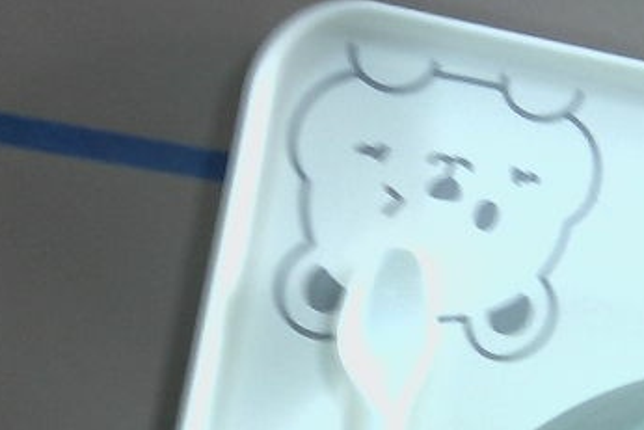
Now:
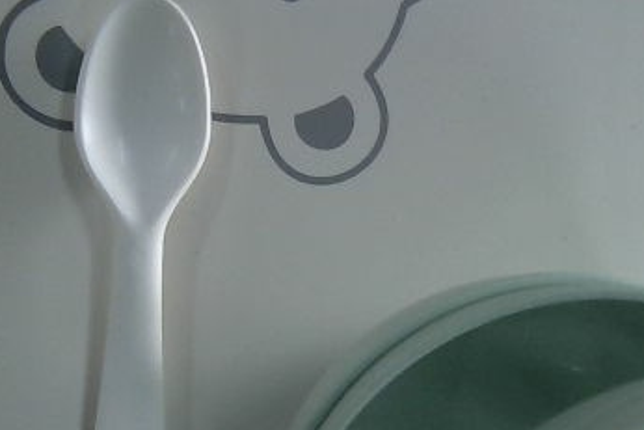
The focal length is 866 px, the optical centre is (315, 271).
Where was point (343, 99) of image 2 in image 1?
[523, 296]
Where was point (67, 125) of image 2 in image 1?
[326, 338]
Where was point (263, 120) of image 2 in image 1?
[466, 318]
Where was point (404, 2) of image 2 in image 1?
[567, 221]
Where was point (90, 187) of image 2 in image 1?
[344, 380]
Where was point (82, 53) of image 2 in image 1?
[340, 286]
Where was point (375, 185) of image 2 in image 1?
[547, 360]
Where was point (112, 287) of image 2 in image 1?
out of view
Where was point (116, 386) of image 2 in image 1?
out of view
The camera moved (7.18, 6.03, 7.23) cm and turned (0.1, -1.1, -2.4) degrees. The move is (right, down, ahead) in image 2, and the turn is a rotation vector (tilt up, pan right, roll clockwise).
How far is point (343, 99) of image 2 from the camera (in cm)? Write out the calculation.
In image 1: (523, 296)
Lens distortion: small
With the camera's turn undone = (523, 296) rotated by (-0.1, 1.1, 2.4) degrees = (539, 307)
Shift in y = 307 − 99 = 208 px
Pixels from centre = 307 − 271 = 36 px
Depth = (focal length × move down − pixels from centre × move ahead) / shift = (866 × 6.03 − 36 × 7.23) / 208 = (5221.98 − 260.28) / 208 = 4961.7 / 208 = 23.9 cm
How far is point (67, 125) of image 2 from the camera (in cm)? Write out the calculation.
In image 1: (326, 338)
Lens distortion: small
With the camera's turn undone = (326, 338) rotated by (-0.1, 1.1, 2.4) degrees = (340, 340)
Shift in x = 340 − 67 = 273 px
Pixels from centre = 340 − 315 = 25 px
Depth = (focal length × move right − pixels from centre × move ahead) / shift = (866 × 7.18 − 25 × 7.23) / 273 = (6217.88 − 180.75) / 273 = 6037.13 / 273 = 22.1 cm
